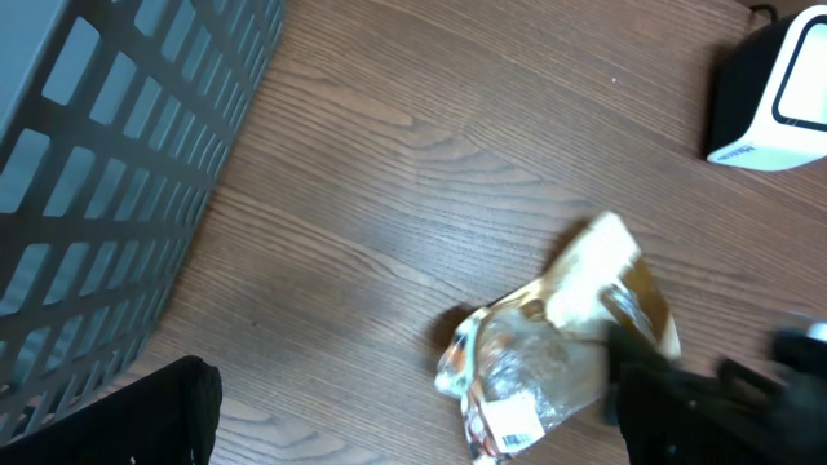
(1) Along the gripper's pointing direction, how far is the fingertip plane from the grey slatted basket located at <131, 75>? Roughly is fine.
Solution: Around 4 inches forward.
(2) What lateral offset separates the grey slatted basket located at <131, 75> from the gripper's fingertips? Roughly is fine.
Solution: My estimate is 4 inches left.
